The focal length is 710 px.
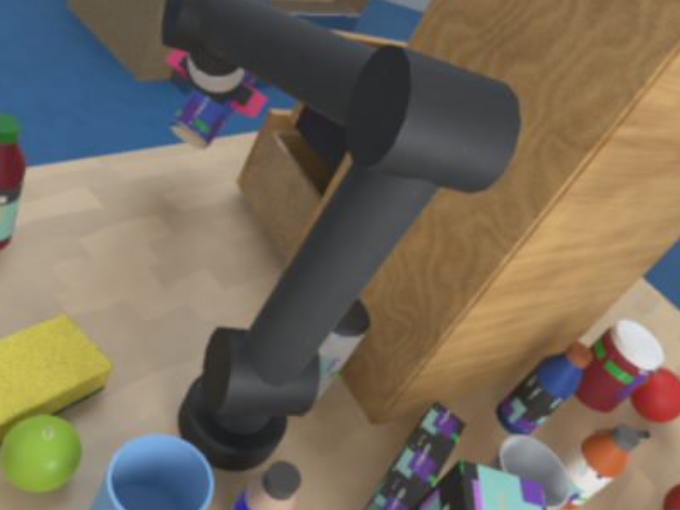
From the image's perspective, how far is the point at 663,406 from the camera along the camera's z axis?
3.231 ft

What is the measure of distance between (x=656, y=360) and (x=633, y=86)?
1.732 feet

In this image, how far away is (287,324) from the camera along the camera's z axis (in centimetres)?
57.0

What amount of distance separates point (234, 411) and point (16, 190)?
0.309m

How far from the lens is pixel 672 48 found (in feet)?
1.668

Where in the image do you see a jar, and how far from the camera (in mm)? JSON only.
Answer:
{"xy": [619, 365], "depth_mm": 937}

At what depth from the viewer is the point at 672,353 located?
3.962 ft

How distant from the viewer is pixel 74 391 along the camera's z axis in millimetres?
639

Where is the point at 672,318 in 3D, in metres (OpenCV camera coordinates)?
(0.626, 0.119, 1.305)

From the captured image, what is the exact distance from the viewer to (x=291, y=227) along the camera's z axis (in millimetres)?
907

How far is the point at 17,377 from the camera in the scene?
614 millimetres

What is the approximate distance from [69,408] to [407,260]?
0.349 meters

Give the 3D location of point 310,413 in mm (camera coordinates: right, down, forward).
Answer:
(-32, 173, 769)

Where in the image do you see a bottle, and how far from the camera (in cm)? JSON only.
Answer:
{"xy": [542, 389], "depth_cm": 83.5}

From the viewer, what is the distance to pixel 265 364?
60.4 cm
